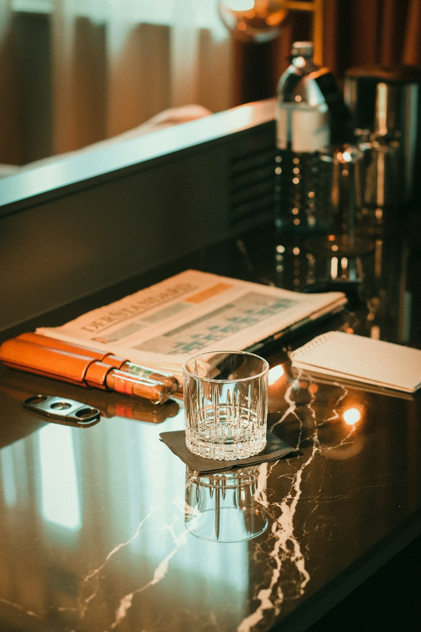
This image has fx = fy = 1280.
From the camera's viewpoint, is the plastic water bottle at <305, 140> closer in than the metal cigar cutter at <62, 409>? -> No.
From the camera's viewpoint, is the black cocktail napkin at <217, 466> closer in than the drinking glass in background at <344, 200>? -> Yes.
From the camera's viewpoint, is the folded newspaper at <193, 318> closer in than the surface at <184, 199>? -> Yes.
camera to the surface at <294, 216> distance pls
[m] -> 1.828 m.
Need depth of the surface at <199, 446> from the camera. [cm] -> 117.8 cm.
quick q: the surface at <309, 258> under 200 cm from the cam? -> Yes.
